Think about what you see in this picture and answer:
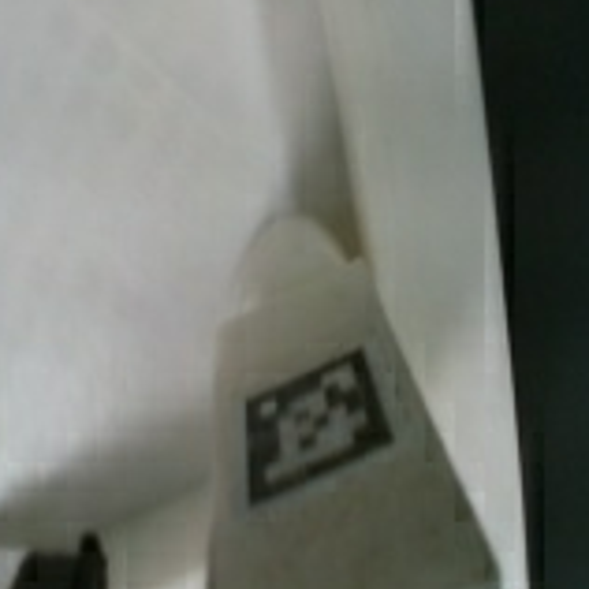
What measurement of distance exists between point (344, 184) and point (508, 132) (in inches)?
1.72

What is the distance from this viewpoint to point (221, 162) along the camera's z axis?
0.144 m

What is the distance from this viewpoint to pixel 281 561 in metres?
0.072

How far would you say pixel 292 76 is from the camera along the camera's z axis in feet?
0.465

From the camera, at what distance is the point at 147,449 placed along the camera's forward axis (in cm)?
15.6

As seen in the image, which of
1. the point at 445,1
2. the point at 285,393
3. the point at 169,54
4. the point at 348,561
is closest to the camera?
the point at 348,561

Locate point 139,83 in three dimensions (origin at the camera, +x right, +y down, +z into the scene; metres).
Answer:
(-0.037, -0.028, 0.140)

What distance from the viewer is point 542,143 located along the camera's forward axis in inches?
5.97

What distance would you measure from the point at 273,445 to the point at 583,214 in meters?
0.108

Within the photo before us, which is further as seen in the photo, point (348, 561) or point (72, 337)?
point (72, 337)

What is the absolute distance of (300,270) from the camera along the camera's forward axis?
143 mm

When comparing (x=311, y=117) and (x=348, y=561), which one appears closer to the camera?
(x=348, y=561)

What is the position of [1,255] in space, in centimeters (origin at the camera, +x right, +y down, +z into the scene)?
(-7.1, -0.5, 14.5)

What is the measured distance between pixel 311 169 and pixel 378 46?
1.31 inches

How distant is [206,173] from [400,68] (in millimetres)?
51

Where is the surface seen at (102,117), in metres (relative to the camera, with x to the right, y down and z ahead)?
(-0.045, -0.024, 0.141)

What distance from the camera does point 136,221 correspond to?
0.146m

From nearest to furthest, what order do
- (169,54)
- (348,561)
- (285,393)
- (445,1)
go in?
(348,561) < (285,393) < (445,1) < (169,54)

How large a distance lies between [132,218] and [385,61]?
66 millimetres

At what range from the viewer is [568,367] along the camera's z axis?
0.535 feet

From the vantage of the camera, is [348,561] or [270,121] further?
[270,121]

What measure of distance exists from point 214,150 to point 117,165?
0.023 meters

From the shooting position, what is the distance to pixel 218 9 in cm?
13.8
